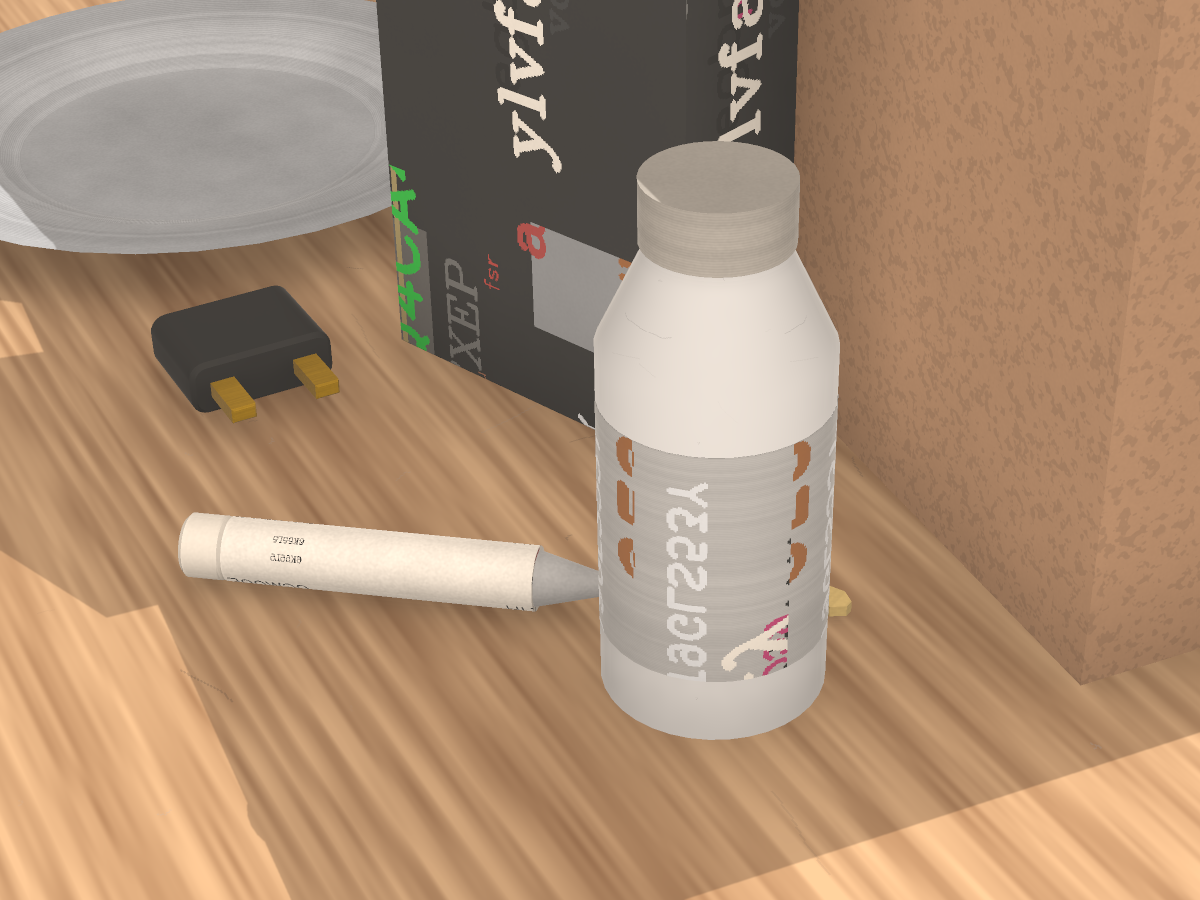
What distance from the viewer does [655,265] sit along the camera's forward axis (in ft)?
1.381

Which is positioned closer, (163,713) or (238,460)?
(163,713)

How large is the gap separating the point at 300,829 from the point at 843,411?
0.179 meters

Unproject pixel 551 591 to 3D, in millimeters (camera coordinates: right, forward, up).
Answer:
(-10, 492, -30)

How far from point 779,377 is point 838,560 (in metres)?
0.102

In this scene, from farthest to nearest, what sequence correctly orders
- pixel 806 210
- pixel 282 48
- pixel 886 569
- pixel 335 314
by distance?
pixel 282 48 > pixel 335 314 > pixel 806 210 > pixel 886 569

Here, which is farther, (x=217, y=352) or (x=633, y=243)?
(x=217, y=352)

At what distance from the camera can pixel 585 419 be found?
0.560 metres

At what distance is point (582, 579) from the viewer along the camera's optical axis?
0.492m

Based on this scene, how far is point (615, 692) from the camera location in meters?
0.471

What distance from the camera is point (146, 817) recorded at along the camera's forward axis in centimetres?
44.6

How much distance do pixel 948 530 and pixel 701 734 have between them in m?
0.087

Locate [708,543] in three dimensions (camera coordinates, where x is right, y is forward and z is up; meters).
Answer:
(0.021, 0.435, -0.018)

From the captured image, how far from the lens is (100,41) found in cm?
74.2

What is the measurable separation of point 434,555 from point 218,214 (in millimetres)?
196

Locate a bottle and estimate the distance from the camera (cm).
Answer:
(715, 452), 42.4 cm

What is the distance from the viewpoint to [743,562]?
438mm

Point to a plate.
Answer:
(190, 124)

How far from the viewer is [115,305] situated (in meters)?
0.617
